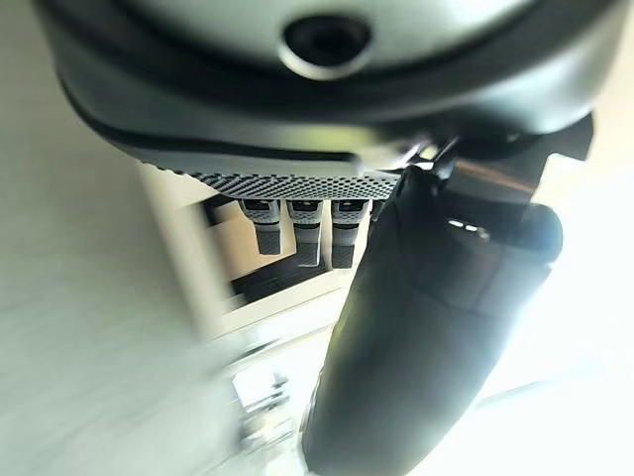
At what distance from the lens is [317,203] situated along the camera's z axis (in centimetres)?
14.1

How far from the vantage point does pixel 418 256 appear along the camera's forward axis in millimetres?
58

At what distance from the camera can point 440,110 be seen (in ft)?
0.146

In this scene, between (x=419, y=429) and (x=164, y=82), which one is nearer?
(x=164, y=82)

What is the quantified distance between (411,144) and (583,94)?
26mm

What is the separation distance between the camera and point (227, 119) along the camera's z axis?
4.7cm

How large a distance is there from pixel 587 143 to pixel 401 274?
0.125ft

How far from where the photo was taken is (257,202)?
13.4cm

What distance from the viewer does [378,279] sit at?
0.065 meters

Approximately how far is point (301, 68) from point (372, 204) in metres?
0.108

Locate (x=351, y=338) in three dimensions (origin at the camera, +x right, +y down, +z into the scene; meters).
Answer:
(0.005, 0.021, 0.071)

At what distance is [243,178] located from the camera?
0.073 metres

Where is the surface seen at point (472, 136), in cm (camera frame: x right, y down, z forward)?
(2.3, -1.9, 5.0)

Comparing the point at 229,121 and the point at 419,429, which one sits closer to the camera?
the point at 229,121

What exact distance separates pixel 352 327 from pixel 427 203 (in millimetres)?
34

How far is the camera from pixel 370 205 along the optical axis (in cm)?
14.7

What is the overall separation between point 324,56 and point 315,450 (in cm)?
9.0

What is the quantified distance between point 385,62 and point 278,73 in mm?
15

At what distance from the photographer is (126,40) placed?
4.0 cm

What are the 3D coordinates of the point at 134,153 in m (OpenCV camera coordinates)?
(-0.037, -0.019, 0.057)
